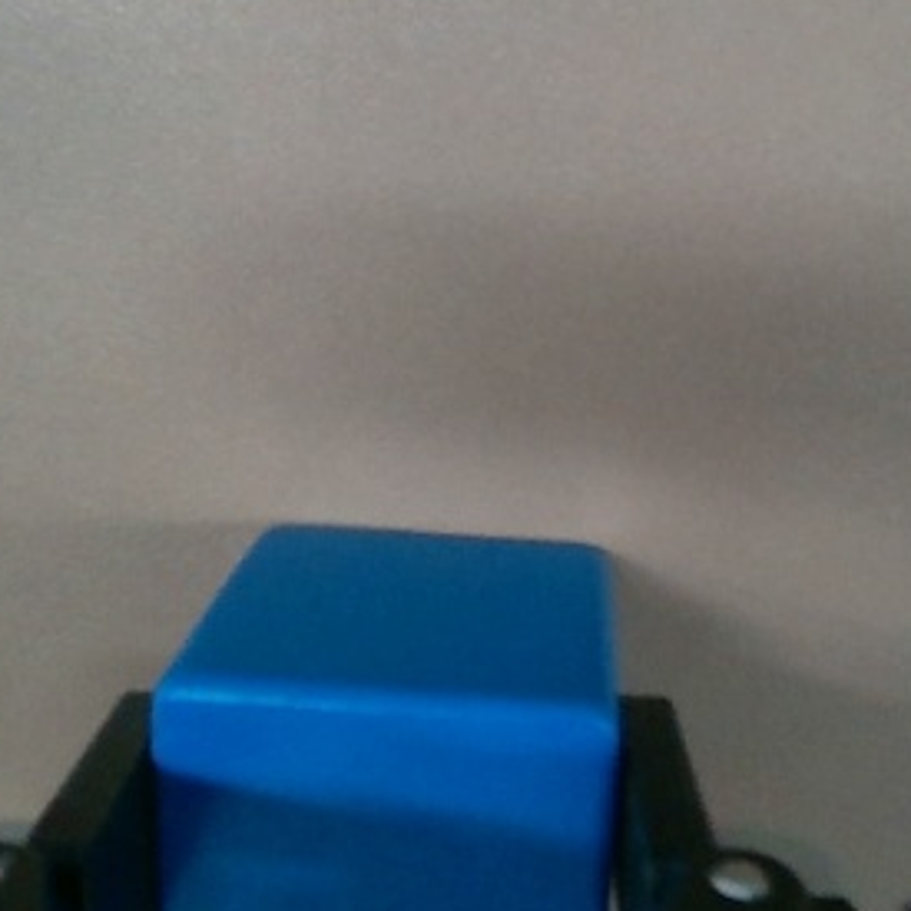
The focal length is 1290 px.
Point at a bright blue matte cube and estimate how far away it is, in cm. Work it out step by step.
Location: (389, 717)
Edge pixels: (160, 808), (611, 808)
Span in pixels = 611 - 160 = 451 px
True span ≈ 4.8 cm
Depth = focal length * true span / span in pixels = 1290 * 4.8 / 451 = 13.7 cm
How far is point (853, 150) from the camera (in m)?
0.167
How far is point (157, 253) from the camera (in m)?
0.175
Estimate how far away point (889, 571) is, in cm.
17.6
